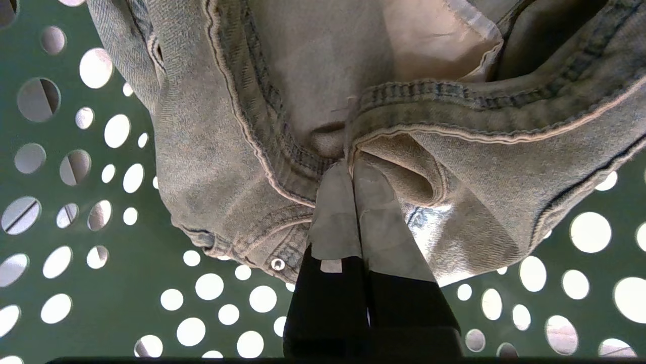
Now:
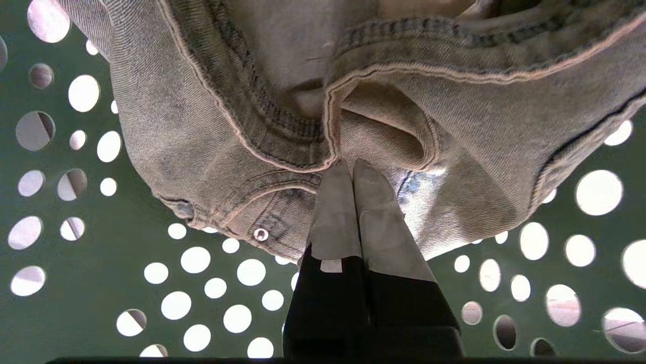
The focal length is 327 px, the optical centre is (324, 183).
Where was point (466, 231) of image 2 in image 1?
[471, 265]
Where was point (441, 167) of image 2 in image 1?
[447, 204]
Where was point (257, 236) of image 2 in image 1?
[274, 266]
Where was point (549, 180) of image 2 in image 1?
[547, 222]
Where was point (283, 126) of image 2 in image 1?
[305, 166]
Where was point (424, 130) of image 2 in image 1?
[434, 173]
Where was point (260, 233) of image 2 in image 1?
[277, 263]
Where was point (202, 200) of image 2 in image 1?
[226, 232]
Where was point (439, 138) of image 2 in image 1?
[447, 180]
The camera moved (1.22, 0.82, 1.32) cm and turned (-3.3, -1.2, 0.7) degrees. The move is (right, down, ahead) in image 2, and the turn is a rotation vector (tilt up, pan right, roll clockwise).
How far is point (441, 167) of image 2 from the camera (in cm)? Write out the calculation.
Same point in image 1: (447, 204)
Lens distortion: small
Without the rotation = (447, 204) rotated by (3.3, 1.2, -0.7) degrees = (455, 184)
Parallax in y = 184 - 167 = 17 px
Pixels from centre = 184 - 183 = 1 px
Depth = (focal length * move down - pixels from centre * move ahead) / parallax = (327 * 0.82 - 1 * 1.32) / 17 = (268.14 - 1.32) / 17 = 266.82 / 17 = 15.7 cm
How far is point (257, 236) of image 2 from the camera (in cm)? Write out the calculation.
Same point in image 1: (274, 266)
Lens distortion: small
Without the rotation = (274, 266) rotated by (3.3, 1.2, -0.7) degrees = (282, 247)
Parallax in x = 282 - 257 = 25 px
Pixels from centre = 282 - 324 = -42 px
Depth = (focal length * move right - pixels from centre * move ahead) / parallax = (327 * 1.22 - (-42) * 1.32) / 25 = (398.94 - (-55.44)) / 25 = 454.38 / 25 = 18.2 cm
